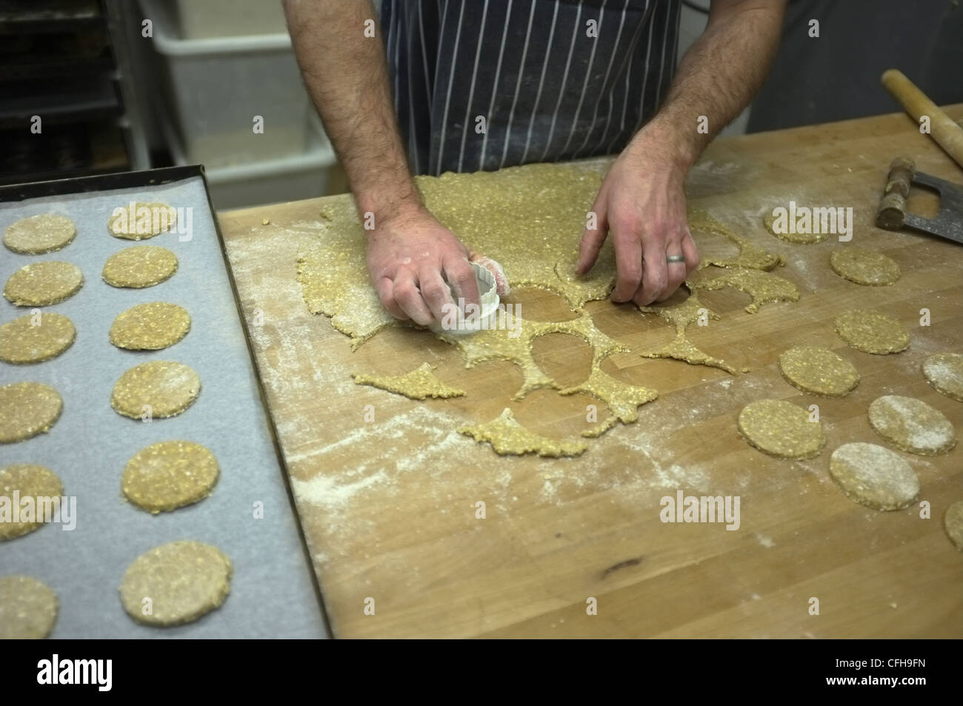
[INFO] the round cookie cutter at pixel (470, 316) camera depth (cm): 91
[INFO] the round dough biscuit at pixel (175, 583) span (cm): 8
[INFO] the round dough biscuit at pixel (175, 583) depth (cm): 73
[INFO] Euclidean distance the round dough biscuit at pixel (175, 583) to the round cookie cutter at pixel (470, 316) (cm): 32
